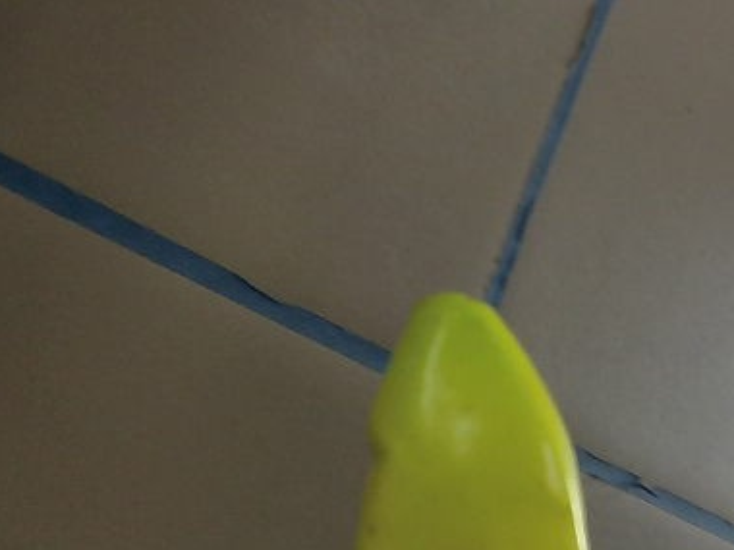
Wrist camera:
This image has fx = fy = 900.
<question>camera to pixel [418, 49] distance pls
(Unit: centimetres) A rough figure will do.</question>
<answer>It's roughly 37 centimetres from the lens.</answer>
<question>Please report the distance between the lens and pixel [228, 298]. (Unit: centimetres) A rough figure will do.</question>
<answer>34 centimetres.</answer>
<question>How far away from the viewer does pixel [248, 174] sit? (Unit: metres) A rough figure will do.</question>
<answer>0.34 metres.</answer>
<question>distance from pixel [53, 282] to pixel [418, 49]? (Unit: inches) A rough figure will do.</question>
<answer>Just about 7 inches.</answer>
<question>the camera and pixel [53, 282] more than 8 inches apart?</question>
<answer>Yes</answer>
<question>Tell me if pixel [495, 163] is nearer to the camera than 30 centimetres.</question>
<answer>No</answer>
